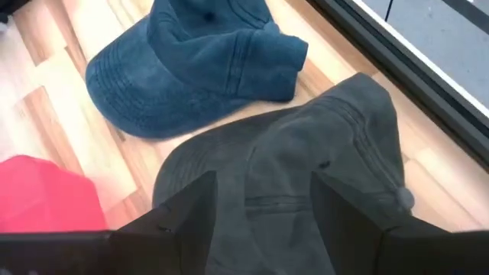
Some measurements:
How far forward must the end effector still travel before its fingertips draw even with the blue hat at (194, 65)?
0.116 m
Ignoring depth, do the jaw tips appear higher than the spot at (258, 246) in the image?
Yes
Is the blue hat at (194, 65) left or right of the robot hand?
Left
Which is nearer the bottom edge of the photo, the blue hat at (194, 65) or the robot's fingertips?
The robot's fingertips
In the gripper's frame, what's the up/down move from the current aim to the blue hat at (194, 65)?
Up 0.041 m
